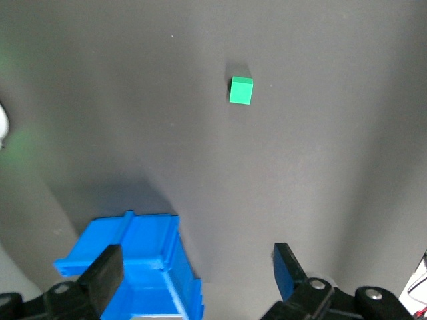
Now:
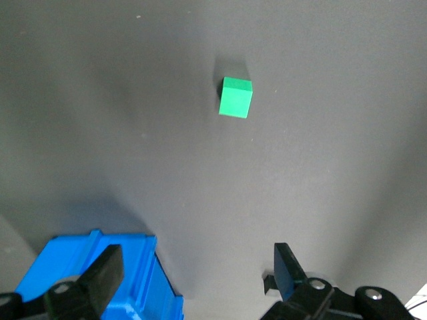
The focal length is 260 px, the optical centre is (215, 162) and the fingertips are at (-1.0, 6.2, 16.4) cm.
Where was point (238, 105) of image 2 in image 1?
[242, 95]
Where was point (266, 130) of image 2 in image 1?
[265, 116]
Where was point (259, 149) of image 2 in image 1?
[261, 132]
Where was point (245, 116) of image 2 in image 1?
[248, 103]
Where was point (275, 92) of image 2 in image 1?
[270, 86]
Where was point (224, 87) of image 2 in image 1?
[232, 81]
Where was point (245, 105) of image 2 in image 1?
[247, 95]
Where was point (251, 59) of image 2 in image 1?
[251, 62]
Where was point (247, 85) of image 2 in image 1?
[249, 80]
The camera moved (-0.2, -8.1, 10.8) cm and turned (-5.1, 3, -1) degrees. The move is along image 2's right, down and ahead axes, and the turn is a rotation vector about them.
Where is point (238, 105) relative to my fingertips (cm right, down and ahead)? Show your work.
Same point in image 1: (242, 95)
Lens distortion: small
Corrected for the turn = (242, 95) rotated by (5.1, -3, 1) degrees = (230, 70)
Disparity in y = 70 - 105 = -35 px
Pixels from centre = 70 - 162 = -92 px
Depth = (focal length * move down - pixels from centre * move ahead) / disparity = (260 * (-8.1) - (-92) * 10.8) / (-35) = (-2106 - (-993.6)) / (-35) = -1112.4 / (-35) = 31.8 cm
Right of the camera = (x - centre x) * depth / focal length = (238 - 215) * 31.8 / 260 = 2.8 cm
Down from the camera = (y - centre y) * depth / focal length = (105 - 162) * 31.8 / 260 = -7.0 cm
Offset = (right, down, depth) - fingertips = (2.8, -7.0, 31.8) - (-1.0, 6.2, 16.4) = (3.8, -13.2, 15.4) cm
Between the fingers? no
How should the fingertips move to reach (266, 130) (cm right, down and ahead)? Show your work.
Same point in image 1: (265, 116)
Lens distortion: small
Corrected for the turn = (265, 116) rotated by (5.1, -3, 1) degrees = (253, 93)
Disparity in y = 93 - 130 = -37 px
Pixels from centre = 93 - 162 = -69 px
Depth = (focal length * move down - pixels from centre * move ahead) / disparity = (260 * (-8.1) - (-69) * 10.8) / (-37) = (-2106 - (-745.2)) / (-37) = -1360.8 / (-37) = 36.8 cm
Right of the camera = (x - centre x) * depth / focal length = (266 - 215) * 36.8 / 260 = 7.2 cm
Down from the camera = (y - centre y) * depth / focal length = (130 - 162) * 36.8 / 260 = -4.5 cm
Offset = (right, down, depth) - fingertips = (7.2, -4.5, 36.8) - (-1.0, 6.2, 16.4) = (8.2, -10.7, 20.4) cm
Between the fingers? no
